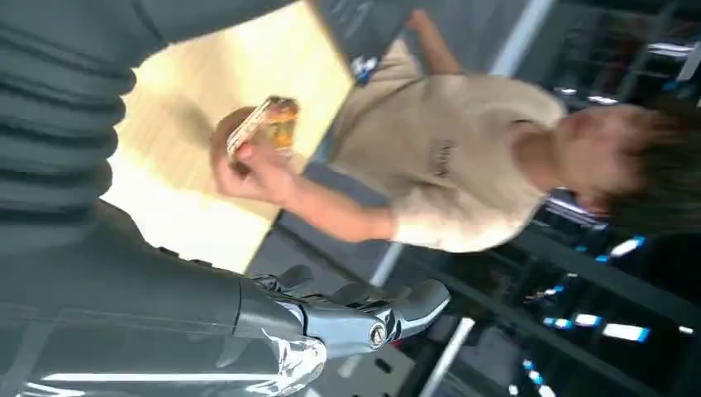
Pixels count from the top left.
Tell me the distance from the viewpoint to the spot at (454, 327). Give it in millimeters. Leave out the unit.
853
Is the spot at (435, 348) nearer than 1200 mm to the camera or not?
Yes
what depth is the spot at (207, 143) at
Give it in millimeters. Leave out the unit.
425
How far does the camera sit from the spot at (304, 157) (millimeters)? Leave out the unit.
568
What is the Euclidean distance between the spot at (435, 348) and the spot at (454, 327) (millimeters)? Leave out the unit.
67
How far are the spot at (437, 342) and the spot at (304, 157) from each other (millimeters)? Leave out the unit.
571
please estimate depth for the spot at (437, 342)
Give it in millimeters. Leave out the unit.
852
